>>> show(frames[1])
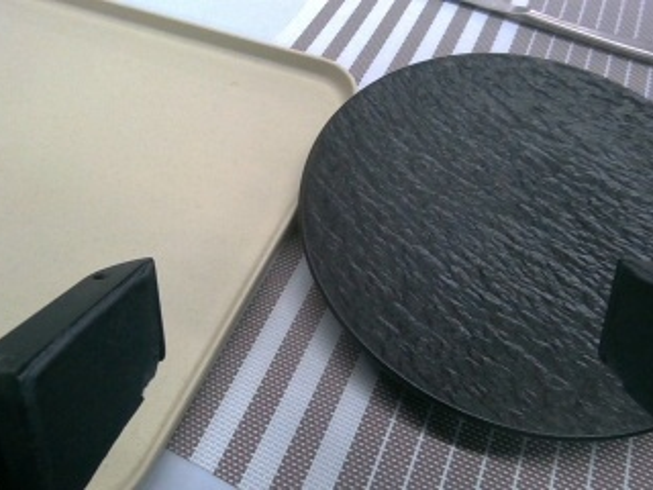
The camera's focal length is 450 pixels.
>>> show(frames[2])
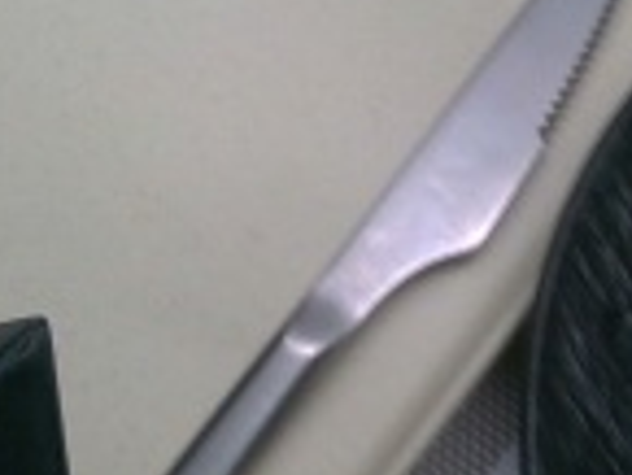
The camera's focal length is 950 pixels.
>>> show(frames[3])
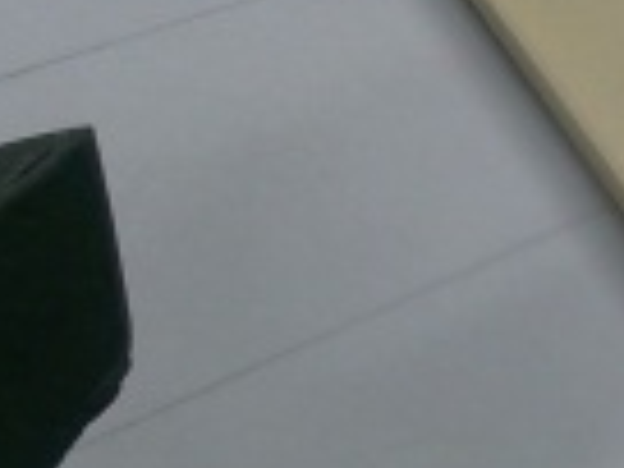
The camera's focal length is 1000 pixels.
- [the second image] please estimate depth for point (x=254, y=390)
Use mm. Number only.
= 176
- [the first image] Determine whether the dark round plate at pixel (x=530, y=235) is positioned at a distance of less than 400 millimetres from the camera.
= Yes.
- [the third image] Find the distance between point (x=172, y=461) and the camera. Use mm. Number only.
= 201
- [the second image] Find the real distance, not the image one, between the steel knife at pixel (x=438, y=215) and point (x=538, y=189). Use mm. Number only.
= 20
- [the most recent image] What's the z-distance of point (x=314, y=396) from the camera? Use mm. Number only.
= 206
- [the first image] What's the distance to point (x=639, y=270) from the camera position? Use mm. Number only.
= 81
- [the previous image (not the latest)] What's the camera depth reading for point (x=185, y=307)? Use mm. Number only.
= 186
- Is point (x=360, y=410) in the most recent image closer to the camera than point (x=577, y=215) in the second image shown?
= No.
